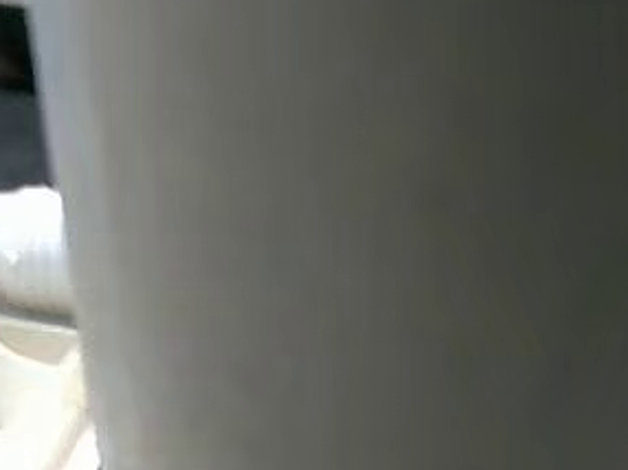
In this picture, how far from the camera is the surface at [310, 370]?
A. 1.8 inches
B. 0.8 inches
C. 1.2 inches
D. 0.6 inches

A

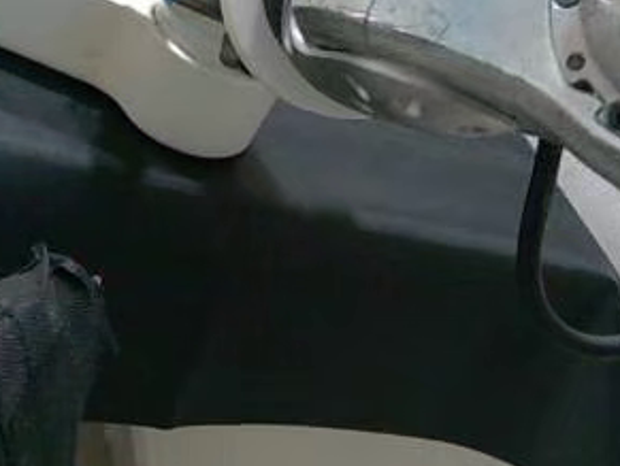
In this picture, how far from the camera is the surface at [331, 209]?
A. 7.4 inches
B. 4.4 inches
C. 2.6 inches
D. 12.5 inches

D

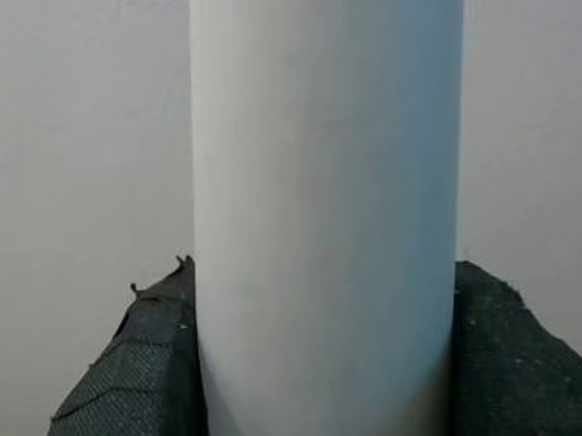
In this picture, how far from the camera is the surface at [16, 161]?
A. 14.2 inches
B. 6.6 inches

A

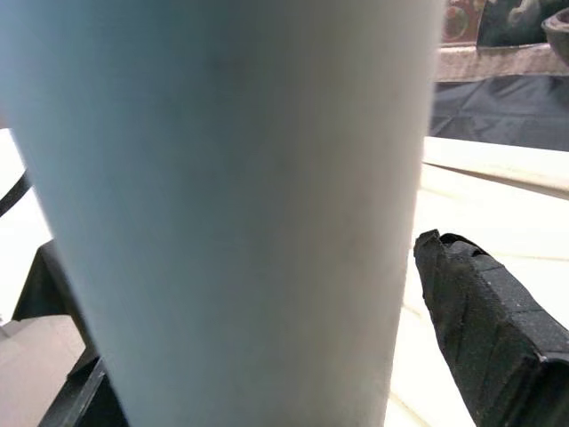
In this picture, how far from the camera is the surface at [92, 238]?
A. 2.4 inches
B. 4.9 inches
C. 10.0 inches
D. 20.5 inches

A

